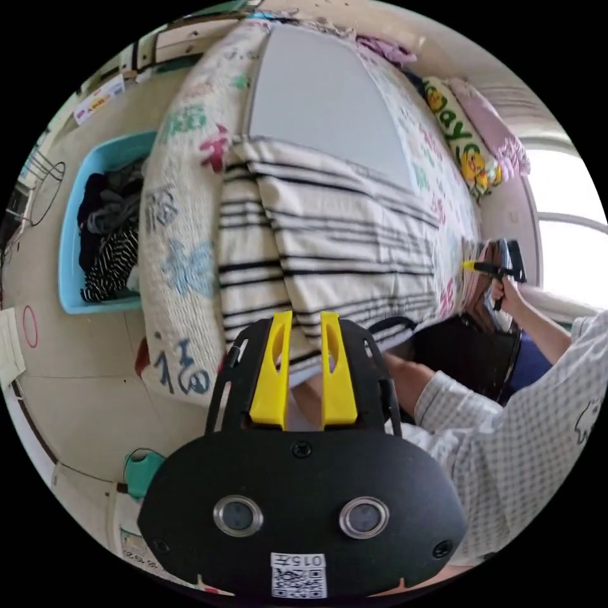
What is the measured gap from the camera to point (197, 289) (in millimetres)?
186

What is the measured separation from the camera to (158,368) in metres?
0.18

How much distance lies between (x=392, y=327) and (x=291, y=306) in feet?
0.81

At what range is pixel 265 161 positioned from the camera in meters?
0.19

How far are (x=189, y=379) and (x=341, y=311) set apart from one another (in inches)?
9.30

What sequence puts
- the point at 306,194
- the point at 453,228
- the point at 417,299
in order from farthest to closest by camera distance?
the point at 453,228 > the point at 417,299 > the point at 306,194

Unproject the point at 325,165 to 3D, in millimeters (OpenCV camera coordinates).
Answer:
(30, -227, 225)

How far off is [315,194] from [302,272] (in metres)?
0.12

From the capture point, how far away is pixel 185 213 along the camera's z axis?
0.17 meters

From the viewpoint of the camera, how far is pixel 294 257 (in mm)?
216

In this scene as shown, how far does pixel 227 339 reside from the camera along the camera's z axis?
206mm

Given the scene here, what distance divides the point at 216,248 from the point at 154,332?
13.0 cm

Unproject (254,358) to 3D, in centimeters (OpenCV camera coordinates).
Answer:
(-2.6, 2.4, 8.4)

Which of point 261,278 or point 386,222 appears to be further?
point 386,222

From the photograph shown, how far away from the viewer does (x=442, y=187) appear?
0.45 m

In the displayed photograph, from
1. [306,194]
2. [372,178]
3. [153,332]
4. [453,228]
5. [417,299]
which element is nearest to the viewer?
[153,332]

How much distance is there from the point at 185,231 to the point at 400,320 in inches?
16.84

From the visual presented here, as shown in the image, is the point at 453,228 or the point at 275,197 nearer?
the point at 275,197

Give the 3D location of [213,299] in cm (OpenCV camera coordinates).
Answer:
(-11.0, -1.3, 19.6)

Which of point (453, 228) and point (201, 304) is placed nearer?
point (201, 304)

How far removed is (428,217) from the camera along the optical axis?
1.286ft

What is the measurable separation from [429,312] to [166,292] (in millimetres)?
584

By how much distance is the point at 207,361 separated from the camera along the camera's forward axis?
19.9 centimetres
